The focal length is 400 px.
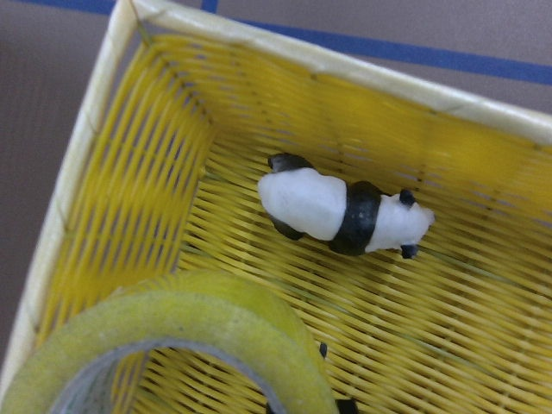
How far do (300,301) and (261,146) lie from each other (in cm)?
9.9

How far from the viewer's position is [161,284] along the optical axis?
4.53 inches

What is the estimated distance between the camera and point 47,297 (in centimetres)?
18.6

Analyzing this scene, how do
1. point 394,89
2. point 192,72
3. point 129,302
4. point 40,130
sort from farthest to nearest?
point 40,130 → point 192,72 → point 394,89 → point 129,302

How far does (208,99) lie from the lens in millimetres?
230

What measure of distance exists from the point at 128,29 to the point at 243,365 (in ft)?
0.54

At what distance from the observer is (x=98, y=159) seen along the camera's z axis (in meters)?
0.20

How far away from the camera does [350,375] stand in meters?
0.23

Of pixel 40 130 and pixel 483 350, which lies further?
pixel 40 130

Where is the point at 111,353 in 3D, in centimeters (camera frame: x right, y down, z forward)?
(-4.4, 4.0, 10.7)

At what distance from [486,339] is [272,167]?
0.15 m

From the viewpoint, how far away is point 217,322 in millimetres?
104

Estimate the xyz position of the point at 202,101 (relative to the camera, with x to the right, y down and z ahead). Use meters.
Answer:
(-0.044, -0.062, 0.236)

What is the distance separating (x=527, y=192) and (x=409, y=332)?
9.8 cm

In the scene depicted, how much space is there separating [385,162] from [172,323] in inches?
6.15

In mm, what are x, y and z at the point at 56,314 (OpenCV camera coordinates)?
(-106, 53, 192)

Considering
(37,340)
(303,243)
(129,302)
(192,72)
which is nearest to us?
(129,302)

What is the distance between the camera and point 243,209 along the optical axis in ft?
0.83

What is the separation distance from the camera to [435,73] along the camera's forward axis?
23.6 cm

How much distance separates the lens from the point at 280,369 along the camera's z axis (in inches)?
4.13

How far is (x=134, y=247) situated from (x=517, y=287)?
0.708 feet

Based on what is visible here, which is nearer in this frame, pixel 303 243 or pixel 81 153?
pixel 81 153

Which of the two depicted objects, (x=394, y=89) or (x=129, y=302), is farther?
(x=394, y=89)
